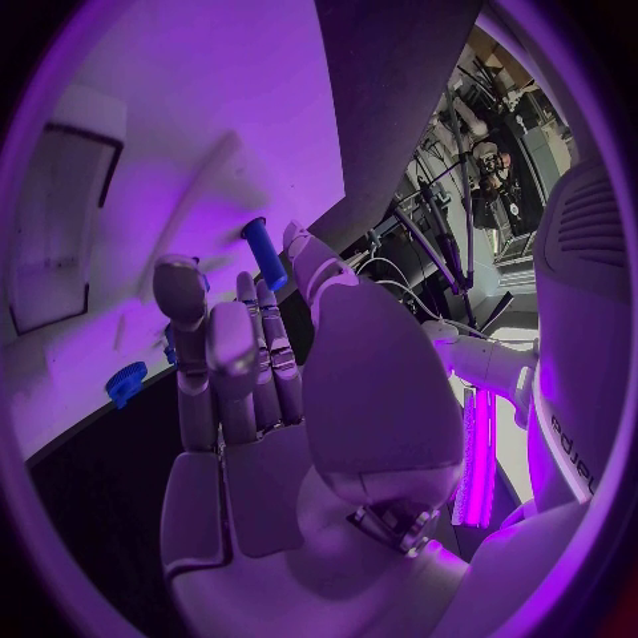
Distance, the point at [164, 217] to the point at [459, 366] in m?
0.511 m
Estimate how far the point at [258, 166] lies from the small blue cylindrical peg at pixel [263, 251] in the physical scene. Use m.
0.044 m
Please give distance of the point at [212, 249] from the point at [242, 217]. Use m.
0.028 m
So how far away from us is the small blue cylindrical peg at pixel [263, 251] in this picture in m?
0.112 m
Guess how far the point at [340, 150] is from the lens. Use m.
0.117 m
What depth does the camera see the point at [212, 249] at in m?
0.107 m
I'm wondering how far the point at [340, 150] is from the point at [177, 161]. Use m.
0.117 m
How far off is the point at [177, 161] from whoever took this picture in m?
0.047 m
